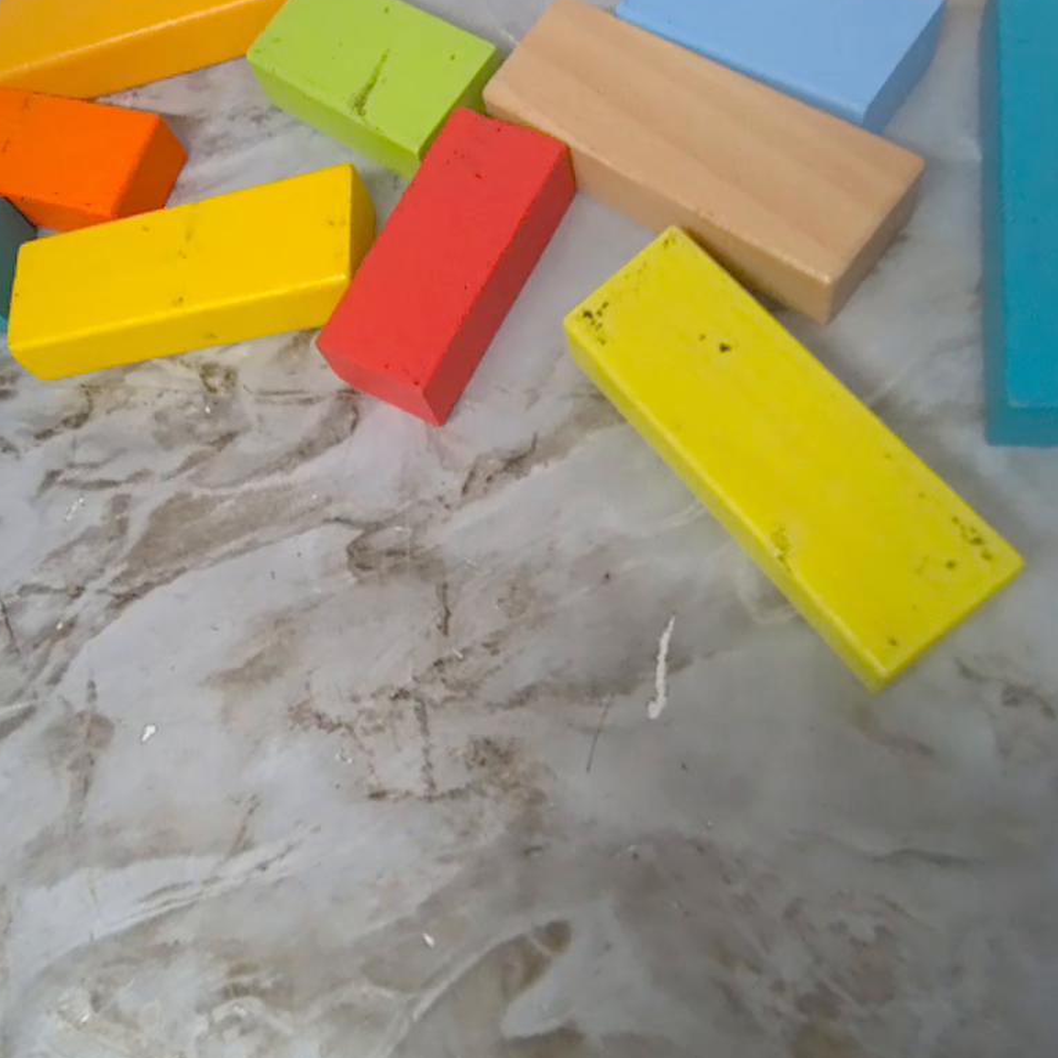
> Tell me the width of the long yellow block at x=866, y=540 in the real world.
Approximately 0.03 metres
> Tell me the width of the red block at x=451, y=263 in the real world.
Approximately 0.03 metres
> Give me the depth of the red block at x=451, y=263.
Approximately 0.20 metres
> Looking at this picture, how long is the long yellow block at x=866, y=540?
Approximately 0.09 metres
> Length of the red block at x=451, y=263?
Approximately 0.06 metres
